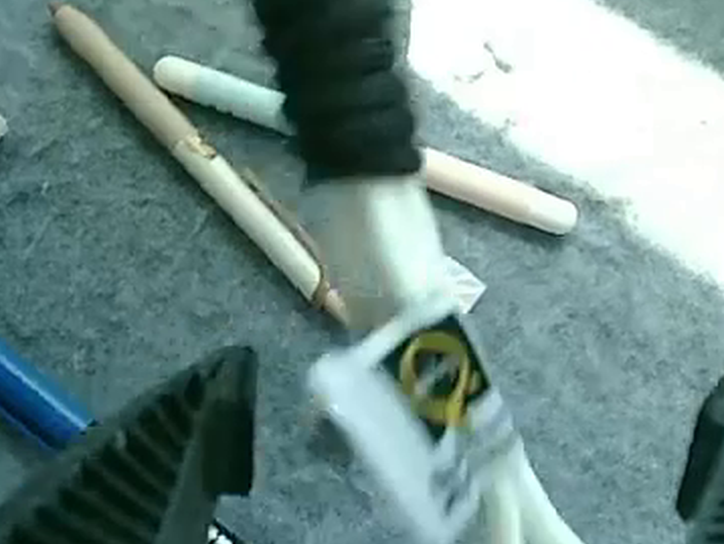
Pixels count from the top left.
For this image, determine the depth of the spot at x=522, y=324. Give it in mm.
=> Roughly 285 millimeters.
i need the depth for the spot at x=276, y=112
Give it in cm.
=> Roughly 28.5 centimeters.
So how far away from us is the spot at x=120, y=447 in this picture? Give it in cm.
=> Roughly 10.2 centimeters.
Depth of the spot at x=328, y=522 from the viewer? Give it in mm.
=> Roughly 262 millimeters.
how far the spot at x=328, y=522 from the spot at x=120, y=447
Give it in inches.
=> Roughly 6.6 inches.
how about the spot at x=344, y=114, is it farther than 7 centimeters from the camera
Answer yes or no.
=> Yes.
